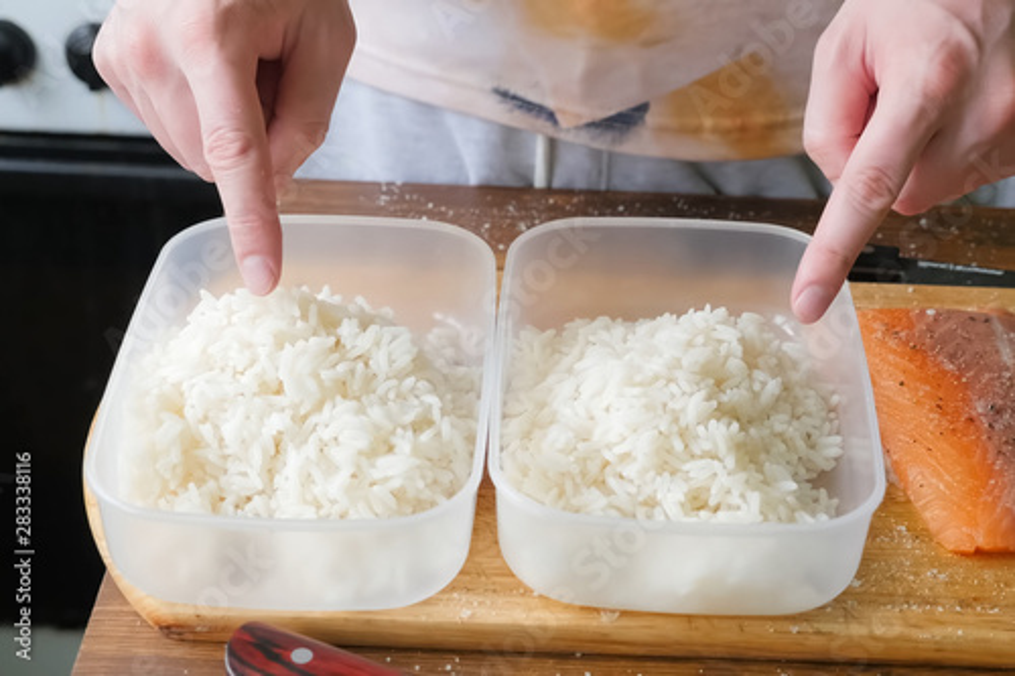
distance the cooked white rice located at (299, 411) to the white plastic container located at (301, 545) (millimeters): 53
distance from camera to the cooked white rice located at (299, 411) (millimeters): 573
pixel (760, 559) ↔ the red knife handle located at (291, 656) distance (millimeters): 159
the red knife handle located at (291, 656) camera distance (millimeters): 529
pixel (411, 465)–pixel (271, 319) distance (millimeters): 81
the white plastic container located at (301, 545) range from camera (millimeters): 542
